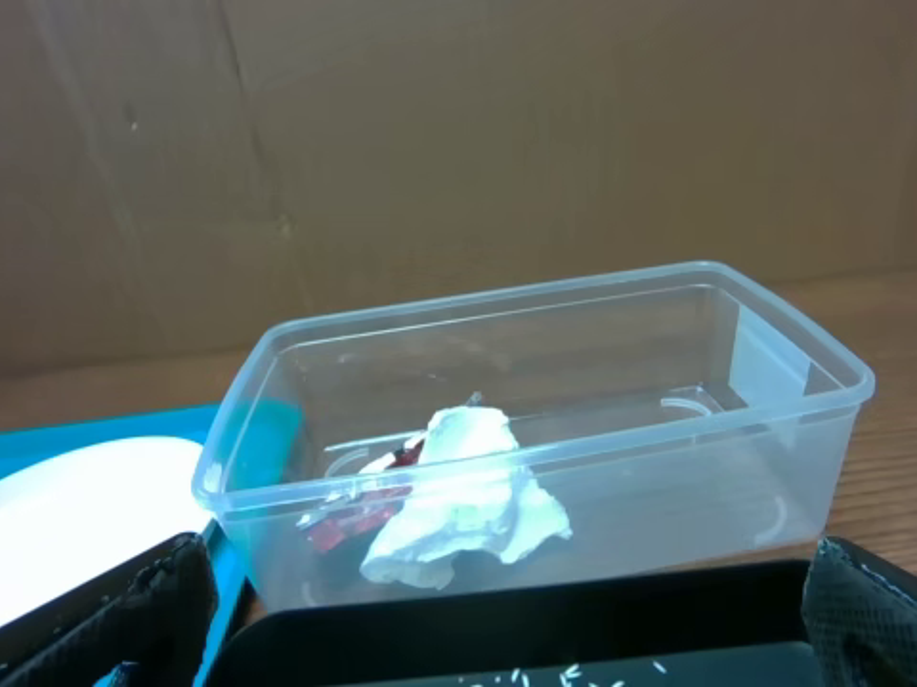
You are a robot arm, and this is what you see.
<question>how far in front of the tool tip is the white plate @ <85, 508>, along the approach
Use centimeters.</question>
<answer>About 24.1 centimeters</answer>
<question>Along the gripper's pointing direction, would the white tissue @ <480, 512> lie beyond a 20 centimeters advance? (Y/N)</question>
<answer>N</answer>
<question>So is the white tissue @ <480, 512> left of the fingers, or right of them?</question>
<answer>Left</answer>
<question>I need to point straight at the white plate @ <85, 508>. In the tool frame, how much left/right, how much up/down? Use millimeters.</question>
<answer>Left by 273 millimeters, then down by 192 millimeters</answer>
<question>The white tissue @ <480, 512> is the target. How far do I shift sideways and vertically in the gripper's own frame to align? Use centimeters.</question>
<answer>Left by 1.3 centimeters, then down by 12.0 centimeters</answer>
